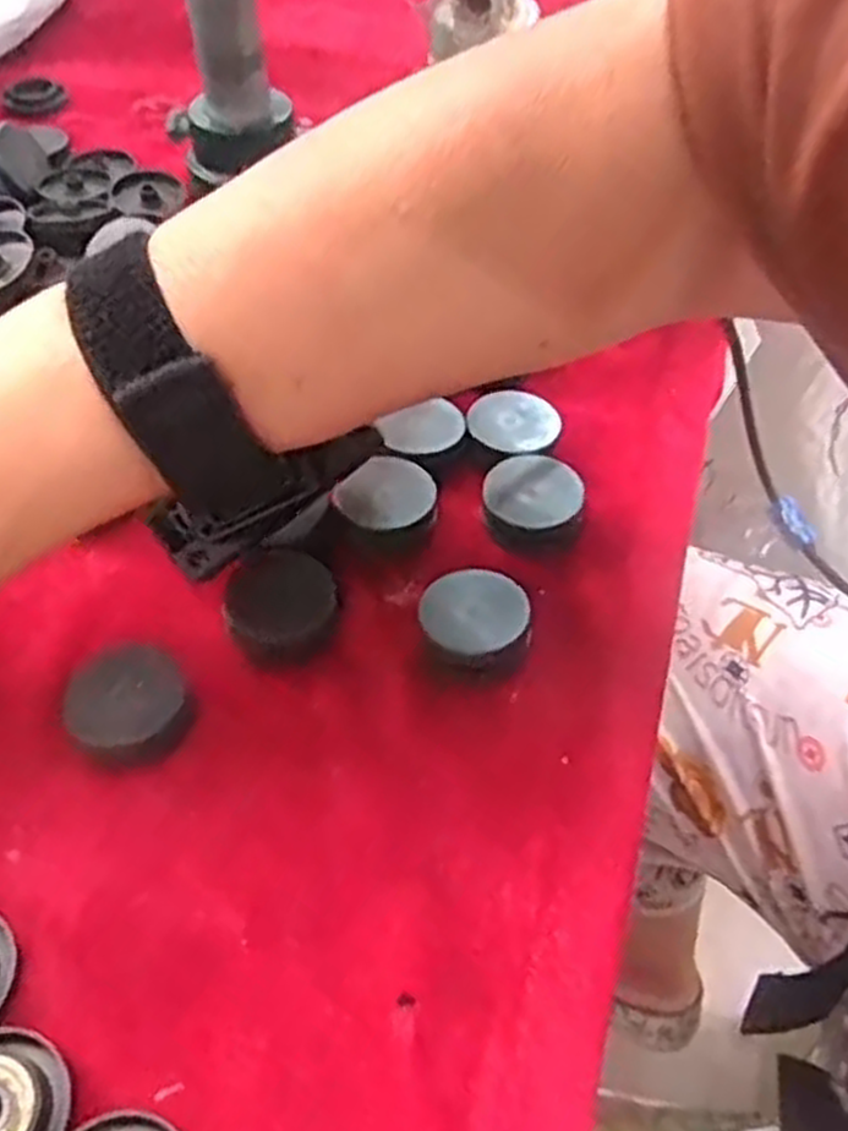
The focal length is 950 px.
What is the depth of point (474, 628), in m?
0.275
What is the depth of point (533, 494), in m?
0.308
